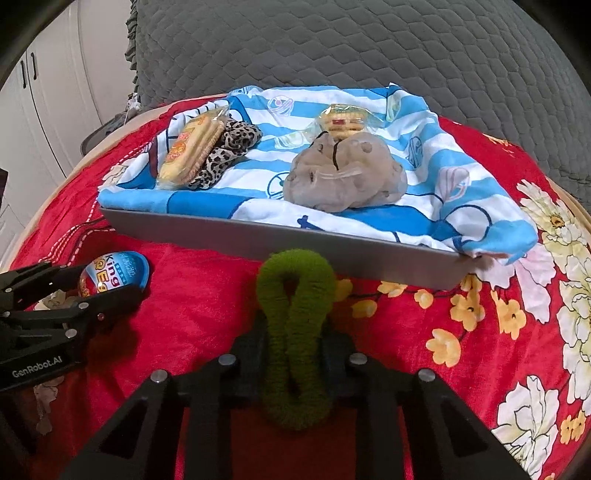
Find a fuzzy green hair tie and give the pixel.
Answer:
[296, 325]

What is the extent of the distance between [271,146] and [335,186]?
125mm

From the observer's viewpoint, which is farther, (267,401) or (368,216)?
(368,216)

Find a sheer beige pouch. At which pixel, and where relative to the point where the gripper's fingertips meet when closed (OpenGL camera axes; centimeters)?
[344, 177], offset (3.2, 8.9, -1.0)

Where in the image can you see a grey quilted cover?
[332,48]

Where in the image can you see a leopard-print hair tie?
[229,148]

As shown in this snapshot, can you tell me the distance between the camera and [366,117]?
158 mm

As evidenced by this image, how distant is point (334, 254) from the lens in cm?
12.3

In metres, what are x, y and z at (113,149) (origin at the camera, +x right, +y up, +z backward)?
(-0.342, 0.206, -0.291)

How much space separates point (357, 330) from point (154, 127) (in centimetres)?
45.9

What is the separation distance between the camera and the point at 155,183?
0.673 feet

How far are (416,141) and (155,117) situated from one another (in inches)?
20.99

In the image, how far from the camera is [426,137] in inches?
6.26

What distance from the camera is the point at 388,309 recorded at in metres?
0.119

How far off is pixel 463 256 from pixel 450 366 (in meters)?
0.060

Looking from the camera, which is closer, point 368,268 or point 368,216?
point 368,268

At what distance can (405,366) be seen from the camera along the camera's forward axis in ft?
0.316

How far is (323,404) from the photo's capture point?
84mm

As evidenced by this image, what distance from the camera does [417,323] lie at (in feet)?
0.368

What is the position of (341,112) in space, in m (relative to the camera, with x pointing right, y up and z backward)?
(0.039, 0.119, -0.155)
